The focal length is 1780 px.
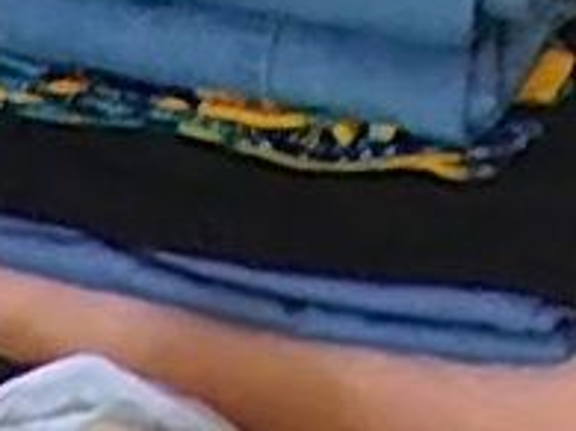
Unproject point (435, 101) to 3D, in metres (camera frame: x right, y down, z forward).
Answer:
(0.045, -0.035, 0.557)

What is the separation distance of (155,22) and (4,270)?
10.1cm

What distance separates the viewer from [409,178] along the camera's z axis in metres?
0.583

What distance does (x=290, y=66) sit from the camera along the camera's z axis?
0.562m

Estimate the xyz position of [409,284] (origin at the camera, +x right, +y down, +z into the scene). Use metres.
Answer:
(0.038, 0.022, 0.570)

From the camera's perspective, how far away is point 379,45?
1.823 ft

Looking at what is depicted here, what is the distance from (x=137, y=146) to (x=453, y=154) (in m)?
0.106

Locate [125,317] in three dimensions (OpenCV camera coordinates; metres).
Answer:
(-0.053, 0.034, 0.585)

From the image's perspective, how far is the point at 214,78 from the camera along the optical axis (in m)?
0.572

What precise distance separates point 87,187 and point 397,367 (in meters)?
0.120

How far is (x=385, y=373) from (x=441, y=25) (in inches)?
4.36

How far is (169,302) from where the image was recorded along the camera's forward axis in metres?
0.582

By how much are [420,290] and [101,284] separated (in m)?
0.104

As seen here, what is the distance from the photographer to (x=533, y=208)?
597 millimetres

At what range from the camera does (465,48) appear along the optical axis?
0.555m

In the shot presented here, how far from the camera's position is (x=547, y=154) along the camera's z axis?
0.602 metres

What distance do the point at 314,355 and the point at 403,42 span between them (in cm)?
10.4

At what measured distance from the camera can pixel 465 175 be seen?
57.5cm
